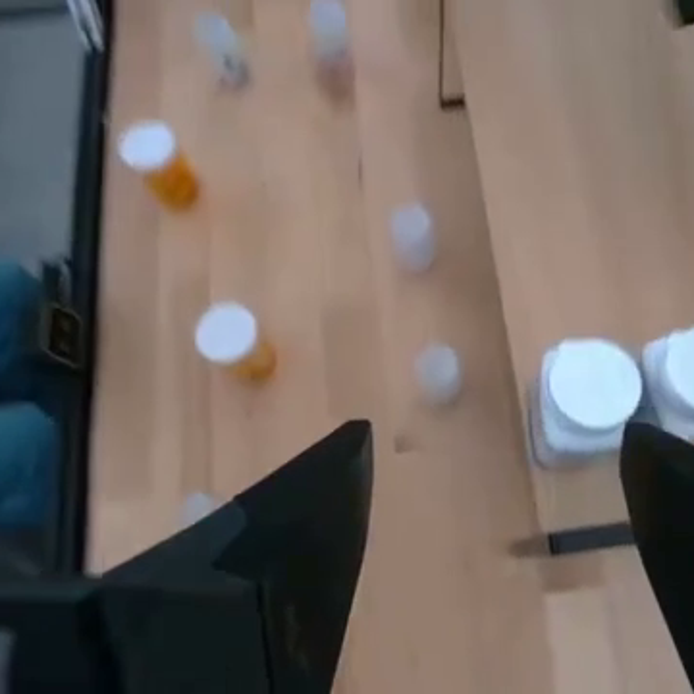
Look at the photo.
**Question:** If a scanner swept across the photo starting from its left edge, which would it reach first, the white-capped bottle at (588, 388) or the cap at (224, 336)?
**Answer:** the cap

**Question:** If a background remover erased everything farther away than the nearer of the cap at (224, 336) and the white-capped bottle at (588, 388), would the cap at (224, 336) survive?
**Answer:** no

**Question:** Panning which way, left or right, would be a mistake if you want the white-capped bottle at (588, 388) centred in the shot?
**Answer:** left

